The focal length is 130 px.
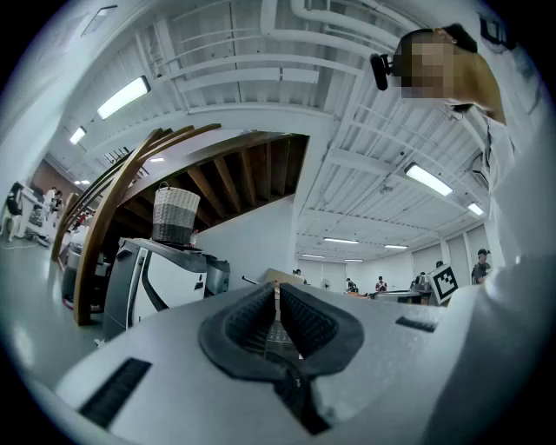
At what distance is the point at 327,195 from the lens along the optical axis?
8.336ft

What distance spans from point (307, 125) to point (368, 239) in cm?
471.7

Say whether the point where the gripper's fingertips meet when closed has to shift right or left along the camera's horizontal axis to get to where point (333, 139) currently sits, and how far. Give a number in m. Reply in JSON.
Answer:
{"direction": "right", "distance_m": 0.584}

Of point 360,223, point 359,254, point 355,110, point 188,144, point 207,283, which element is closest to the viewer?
point 355,110

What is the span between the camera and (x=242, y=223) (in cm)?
218.5

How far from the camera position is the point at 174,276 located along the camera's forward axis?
0.662m

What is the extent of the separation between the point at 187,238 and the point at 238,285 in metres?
1.241

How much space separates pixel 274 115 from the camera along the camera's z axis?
41.11 inches

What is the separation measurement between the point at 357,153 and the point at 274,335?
2.108m

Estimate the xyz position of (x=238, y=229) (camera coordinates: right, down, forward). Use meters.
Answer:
(-0.639, 0.148, 2.145)

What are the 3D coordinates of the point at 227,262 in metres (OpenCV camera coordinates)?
(-0.646, 0.547, 1.613)

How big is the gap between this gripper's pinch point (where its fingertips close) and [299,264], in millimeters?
5437

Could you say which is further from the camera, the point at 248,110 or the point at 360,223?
the point at 360,223

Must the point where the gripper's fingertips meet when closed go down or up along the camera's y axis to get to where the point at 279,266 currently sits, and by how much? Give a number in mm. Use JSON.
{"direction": "down", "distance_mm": 682}

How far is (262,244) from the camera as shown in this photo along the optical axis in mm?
2129

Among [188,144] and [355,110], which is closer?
[355,110]

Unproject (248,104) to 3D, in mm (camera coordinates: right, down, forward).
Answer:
(-264, -1108, 994)

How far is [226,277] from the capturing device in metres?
1.533

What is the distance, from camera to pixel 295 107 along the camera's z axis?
3.226ft

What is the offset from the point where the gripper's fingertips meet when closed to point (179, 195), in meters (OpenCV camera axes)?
(-0.764, -0.248, 0.767)

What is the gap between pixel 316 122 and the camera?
1.064m

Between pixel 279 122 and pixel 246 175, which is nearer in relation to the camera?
pixel 279 122

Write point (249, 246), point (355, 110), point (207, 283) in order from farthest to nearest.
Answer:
point (249, 246) > point (207, 283) > point (355, 110)

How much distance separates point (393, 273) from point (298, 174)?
696.7 cm

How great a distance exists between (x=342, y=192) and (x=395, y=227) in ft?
8.950

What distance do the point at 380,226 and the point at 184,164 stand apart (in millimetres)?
4531

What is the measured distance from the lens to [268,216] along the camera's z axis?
2290 millimetres
